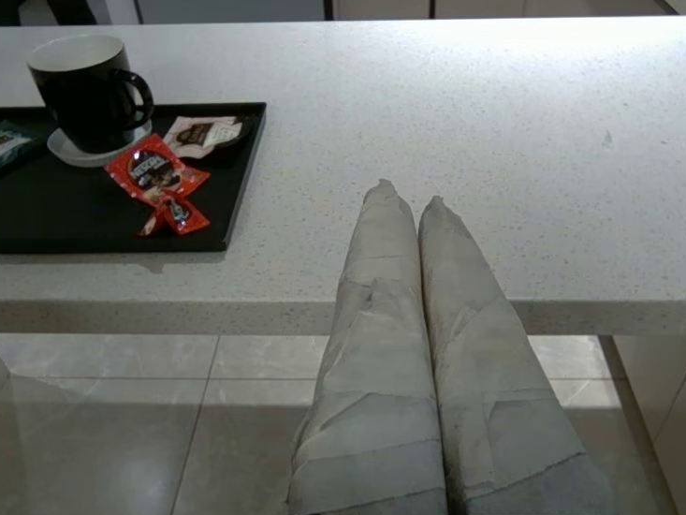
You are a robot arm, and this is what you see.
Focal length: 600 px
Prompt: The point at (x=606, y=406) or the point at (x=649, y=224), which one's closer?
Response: point at (x=649, y=224)

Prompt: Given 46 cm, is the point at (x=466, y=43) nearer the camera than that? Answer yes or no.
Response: No

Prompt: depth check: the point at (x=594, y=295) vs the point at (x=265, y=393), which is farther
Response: point at (x=265, y=393)

